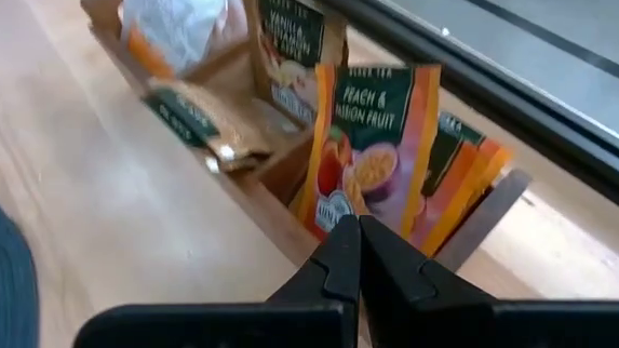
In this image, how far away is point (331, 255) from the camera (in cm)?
7.6

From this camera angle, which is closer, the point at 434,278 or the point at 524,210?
the point at 434,278

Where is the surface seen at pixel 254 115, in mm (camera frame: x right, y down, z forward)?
(-31, -34, 201)

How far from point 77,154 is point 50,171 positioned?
18 millimetres

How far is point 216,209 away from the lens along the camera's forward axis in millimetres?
195

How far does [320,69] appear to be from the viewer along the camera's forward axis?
0.139 metres

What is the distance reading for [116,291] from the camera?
0.177 m

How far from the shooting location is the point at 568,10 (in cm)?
148.8

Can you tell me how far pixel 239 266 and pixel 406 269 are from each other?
12.4cm

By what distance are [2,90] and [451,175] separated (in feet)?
1.045

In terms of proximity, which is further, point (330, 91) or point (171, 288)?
point (171, 288)

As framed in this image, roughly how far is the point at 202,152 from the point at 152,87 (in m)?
0.049

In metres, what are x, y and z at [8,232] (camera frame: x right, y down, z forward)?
(-0.164, 0.032, 0.199)

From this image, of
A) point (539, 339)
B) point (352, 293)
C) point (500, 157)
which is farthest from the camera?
point (500, 157)

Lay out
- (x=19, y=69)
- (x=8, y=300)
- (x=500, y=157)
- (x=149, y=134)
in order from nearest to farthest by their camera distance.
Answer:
1. (x=500, y=157)
2. (x=8, y=300)
3. (x=149, y=134)
4. (x=19, y=69)

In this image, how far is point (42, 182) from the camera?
0.218 m

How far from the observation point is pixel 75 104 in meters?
0.252

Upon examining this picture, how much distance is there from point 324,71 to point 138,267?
13.5cm

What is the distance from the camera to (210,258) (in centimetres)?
18.0

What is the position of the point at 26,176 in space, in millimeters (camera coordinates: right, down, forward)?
(-173, 2, 222)

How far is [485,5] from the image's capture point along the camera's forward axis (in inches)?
61.76

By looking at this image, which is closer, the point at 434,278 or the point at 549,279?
the point at 434,278

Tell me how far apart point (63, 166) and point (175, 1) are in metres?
0.125
